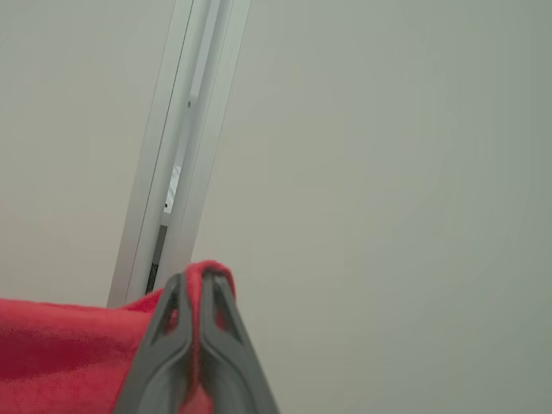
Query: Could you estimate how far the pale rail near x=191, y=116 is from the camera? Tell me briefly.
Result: About 42.5cm from the camera.
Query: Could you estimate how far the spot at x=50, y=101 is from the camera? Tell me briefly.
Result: About 40.4cm from the camera.
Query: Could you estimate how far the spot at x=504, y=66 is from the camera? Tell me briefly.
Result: About 46.4cm from the camera.
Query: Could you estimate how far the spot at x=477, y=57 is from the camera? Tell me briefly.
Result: About 46.3cm from the camera.
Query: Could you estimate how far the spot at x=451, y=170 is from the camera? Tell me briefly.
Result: About 44.8cm from the camera.
